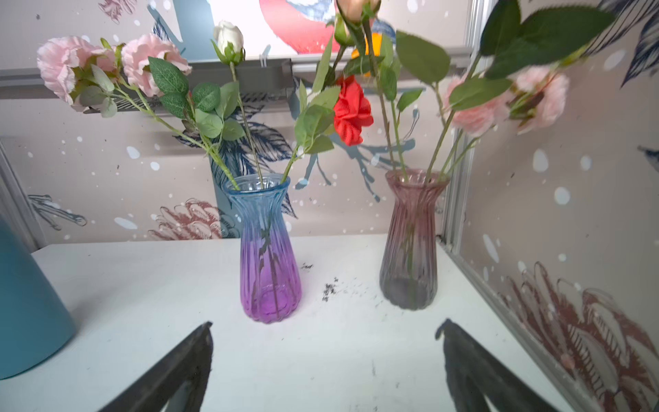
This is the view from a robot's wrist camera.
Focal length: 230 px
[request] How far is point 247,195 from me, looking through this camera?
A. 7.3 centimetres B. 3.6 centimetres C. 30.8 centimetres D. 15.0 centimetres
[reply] C
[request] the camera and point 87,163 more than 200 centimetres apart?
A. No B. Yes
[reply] A
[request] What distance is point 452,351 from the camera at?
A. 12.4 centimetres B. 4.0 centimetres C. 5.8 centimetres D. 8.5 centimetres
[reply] D
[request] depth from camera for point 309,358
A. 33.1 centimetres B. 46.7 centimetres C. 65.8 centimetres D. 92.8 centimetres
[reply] A
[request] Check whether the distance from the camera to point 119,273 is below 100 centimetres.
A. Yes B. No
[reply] A
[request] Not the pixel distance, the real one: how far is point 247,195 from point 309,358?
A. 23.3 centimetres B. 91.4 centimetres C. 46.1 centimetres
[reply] A
